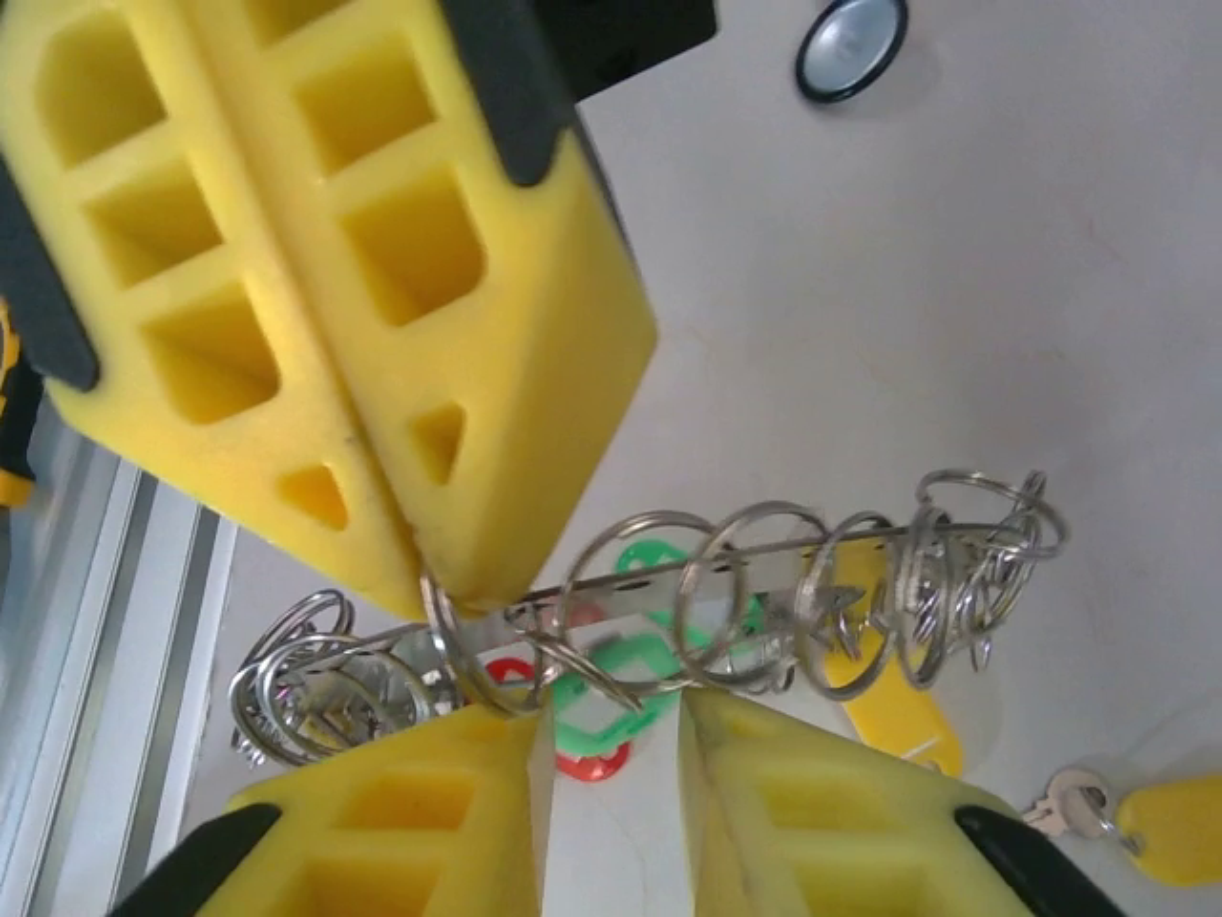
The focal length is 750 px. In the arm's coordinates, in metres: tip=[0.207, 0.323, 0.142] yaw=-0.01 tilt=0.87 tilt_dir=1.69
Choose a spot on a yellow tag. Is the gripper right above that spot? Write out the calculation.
Yellow tag: pixel (1173, 820)
Spot straight below the gripper: (684, 749)
Gap right in the image ≈ 0.121 m
Gap up in the image ≈ -0.016 m
Image right, in the arm's axes = (cos(yaw), sin(yaw)) = (cos(-0.01), sin(-0.01)) = (1.000, -0.010)
Image up, in the arm's axes = (-sin(yaw), cos(yaw)) = (0.010, 1.000)
Move = gap right × image right + gap up × image up = 0.121 × (1.000, -0.010) + (-0.016) × (0.010, 1.000) = (0.121, -0.017) m
Goal = tip + move = (0.207, 0.323) + (0.121, -0.017) = (0.328, 0.306) m
Distance to move = √(0.121² + (-0.017)²) = 0.122 m
Lined up (within 0.02 m)? 0.122 ≥ 0.02, so no
